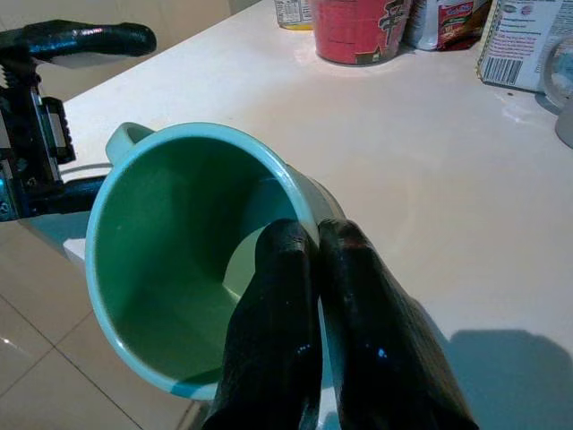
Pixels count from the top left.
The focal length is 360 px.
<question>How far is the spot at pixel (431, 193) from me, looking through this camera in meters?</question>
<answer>0.27</answer>
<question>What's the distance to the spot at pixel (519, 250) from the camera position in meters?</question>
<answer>0.22</answer>
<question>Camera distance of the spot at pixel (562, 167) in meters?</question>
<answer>0.27</answer>
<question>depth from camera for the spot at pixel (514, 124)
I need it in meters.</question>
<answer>0.32</answer>
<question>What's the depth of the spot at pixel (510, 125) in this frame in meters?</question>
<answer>0.32</answer>
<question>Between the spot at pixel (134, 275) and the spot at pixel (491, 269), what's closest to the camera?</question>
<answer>spot at pixel (134, 275)</answer>
